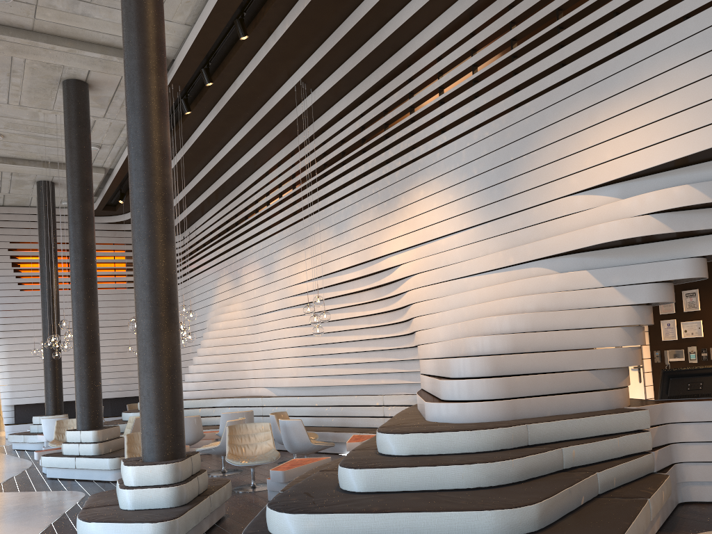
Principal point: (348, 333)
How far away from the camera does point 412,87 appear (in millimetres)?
7797

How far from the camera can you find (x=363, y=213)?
345 inches

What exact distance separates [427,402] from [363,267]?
4.01m

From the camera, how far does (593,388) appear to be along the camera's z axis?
5.28 m

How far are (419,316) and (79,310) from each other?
5059 millimetres

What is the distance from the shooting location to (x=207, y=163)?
41.8 ft

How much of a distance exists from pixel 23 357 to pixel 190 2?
11970mm

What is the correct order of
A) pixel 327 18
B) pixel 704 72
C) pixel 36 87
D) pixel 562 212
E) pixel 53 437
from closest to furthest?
1. pixel 704 72
2. pixel 562 212
3. pixel 327 18
4. pixel 36 87
5. pixel 53 437

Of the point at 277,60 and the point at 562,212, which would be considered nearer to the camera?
the point at 562,212

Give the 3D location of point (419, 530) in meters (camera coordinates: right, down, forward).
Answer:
(0.42, 1.16, 3.62)

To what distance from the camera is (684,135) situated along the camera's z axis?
475 centimetres

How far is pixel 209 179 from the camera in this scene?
13.2 m

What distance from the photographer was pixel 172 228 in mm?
5485

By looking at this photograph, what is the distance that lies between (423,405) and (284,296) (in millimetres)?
6064

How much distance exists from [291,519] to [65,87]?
835 cm

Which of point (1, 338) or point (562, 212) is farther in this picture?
point (1, 338)

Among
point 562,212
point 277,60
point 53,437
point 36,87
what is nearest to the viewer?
point 562,212

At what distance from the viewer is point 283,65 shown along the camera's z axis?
879cm

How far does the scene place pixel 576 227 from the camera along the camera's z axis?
18.5ft

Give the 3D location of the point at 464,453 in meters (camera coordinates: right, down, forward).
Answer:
(0.84, 0.87, 4.45)

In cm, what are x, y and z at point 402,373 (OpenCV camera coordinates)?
(82, 62, 946)

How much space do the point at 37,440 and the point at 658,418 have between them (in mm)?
11844

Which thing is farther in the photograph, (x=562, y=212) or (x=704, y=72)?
(x=562, y=212)
